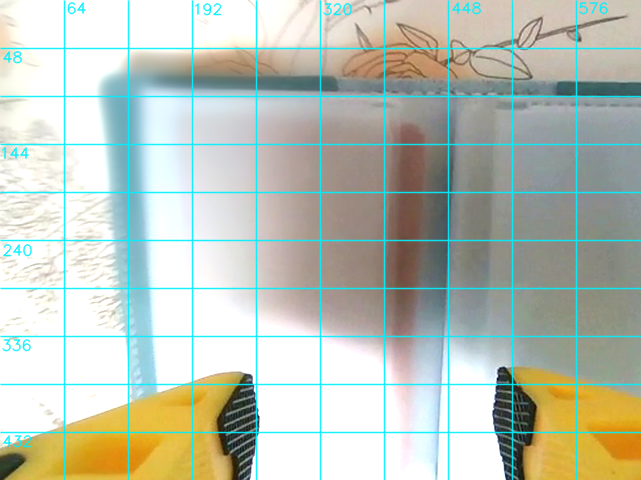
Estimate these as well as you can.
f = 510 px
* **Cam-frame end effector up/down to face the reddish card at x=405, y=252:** Up
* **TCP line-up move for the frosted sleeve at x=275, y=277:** 0.022 meters to the left, 0.006 meters up
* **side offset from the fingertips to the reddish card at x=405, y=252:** 0.006 meters to the right
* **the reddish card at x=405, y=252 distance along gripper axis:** 0.021 meters
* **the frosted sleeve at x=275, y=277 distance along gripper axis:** 0.029 meters
